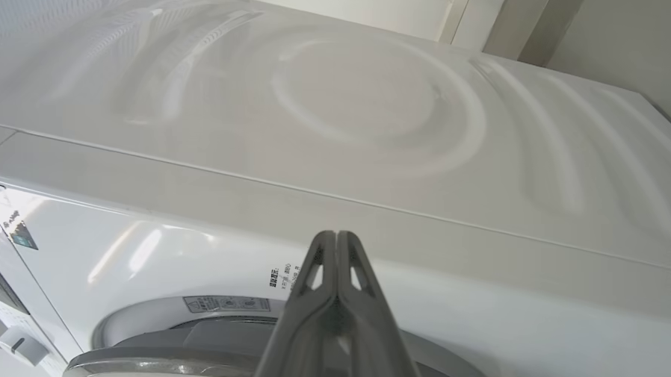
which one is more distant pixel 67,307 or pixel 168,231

pixel 67,307

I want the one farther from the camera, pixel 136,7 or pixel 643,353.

pixel 136,7

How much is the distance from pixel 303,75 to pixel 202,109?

10.4 centimeters

